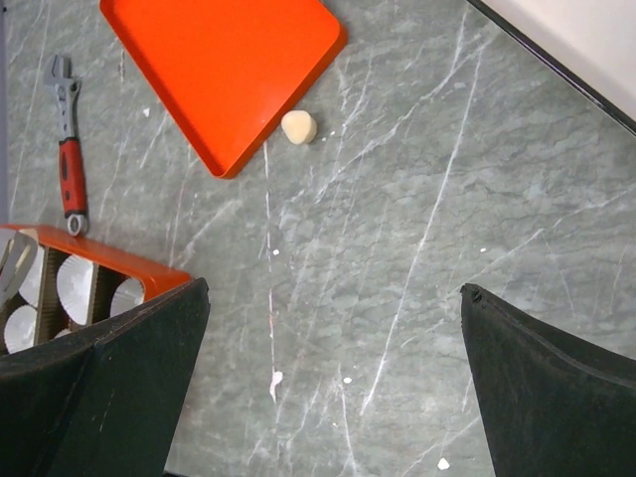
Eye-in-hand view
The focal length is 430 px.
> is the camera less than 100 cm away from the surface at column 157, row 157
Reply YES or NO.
YES
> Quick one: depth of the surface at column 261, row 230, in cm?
45.1 cm
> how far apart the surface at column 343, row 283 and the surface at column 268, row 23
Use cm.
27.7 cm
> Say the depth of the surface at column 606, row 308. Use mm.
293 mm
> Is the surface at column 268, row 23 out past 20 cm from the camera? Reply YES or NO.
YES
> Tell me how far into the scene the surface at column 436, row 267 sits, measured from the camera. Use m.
0.357 m
